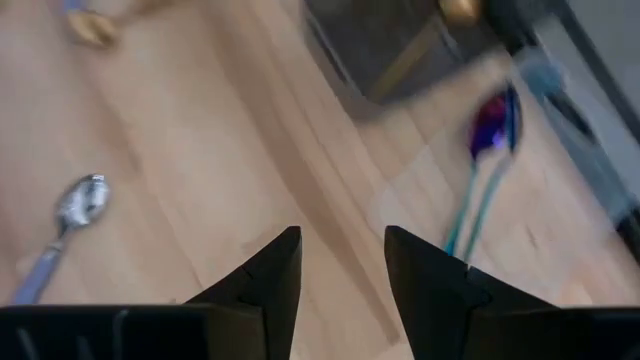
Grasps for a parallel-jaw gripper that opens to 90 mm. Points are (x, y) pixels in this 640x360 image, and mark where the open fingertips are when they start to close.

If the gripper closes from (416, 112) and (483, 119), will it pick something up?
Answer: No

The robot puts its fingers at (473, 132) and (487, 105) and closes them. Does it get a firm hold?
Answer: No

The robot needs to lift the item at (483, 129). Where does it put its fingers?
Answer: [[475, 91], [494, 164]]

